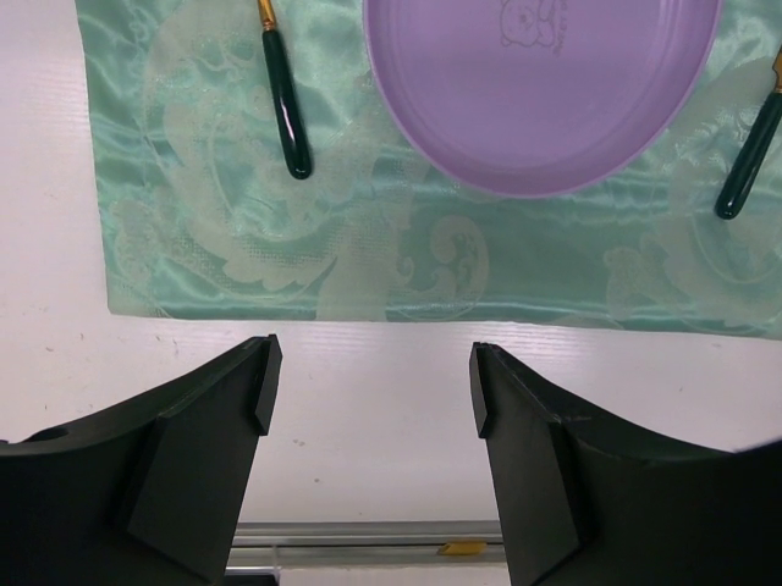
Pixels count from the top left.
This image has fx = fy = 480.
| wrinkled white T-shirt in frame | no |
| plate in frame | yes |
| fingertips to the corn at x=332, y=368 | no corn visible |
